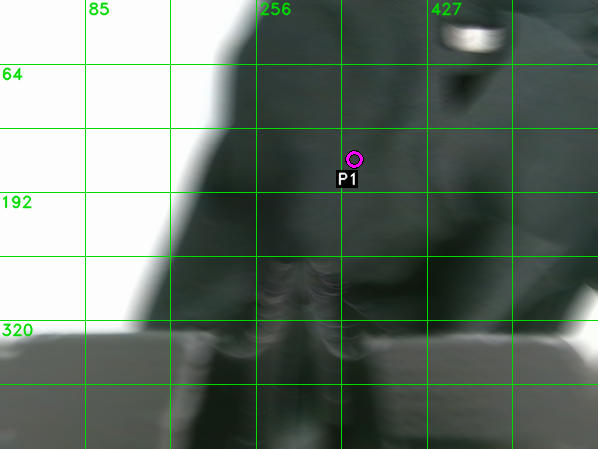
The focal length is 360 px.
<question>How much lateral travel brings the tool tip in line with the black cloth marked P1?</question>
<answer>right by 2.5 centimetres</answer>
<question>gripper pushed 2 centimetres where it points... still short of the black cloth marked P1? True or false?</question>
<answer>true</answer>
